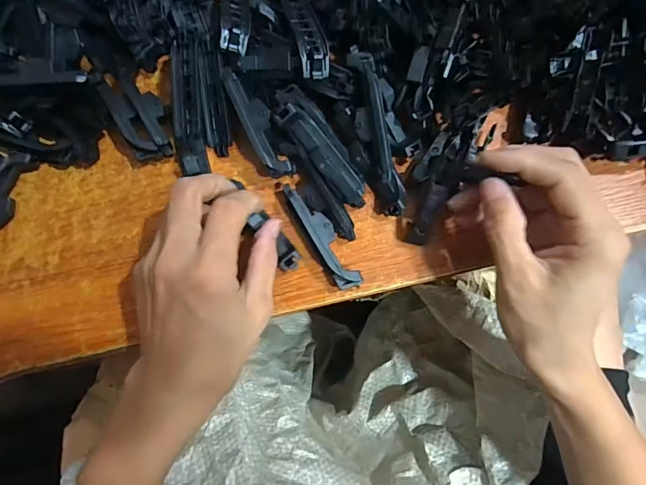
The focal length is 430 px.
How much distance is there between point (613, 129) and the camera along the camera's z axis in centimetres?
24.6

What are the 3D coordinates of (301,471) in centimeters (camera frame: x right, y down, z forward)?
(-1.7, 18.0, 34.0)

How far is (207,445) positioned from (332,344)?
0.812 ft

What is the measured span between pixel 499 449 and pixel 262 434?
7.48 inches

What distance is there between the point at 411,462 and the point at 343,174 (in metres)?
0.25

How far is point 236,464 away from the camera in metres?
0.31

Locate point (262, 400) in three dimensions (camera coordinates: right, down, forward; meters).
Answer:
(-0.054, 0.142, 0.390)

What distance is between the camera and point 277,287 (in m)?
0.27

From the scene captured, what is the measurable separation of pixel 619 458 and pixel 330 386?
306mm

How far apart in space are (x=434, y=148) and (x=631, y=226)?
0.13 m

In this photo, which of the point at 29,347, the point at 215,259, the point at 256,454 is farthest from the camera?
the point at 256,454

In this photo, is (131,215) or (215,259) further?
(131,215)

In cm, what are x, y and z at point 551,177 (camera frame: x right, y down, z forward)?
(10.8, -3.1, 20.5)

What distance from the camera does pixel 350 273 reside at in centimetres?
25.8

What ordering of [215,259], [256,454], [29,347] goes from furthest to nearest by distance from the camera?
1. [256,454]
2. [29,347]
3. [215,259]

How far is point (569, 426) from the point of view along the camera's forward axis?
0.800ft

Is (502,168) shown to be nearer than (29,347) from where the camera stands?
Yes

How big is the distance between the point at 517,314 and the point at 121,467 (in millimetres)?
220

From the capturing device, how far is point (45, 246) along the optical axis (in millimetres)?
282

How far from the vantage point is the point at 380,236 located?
27.5 cm

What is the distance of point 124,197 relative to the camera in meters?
0.28

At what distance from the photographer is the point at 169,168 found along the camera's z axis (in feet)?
0.94

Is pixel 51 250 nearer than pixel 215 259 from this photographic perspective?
No
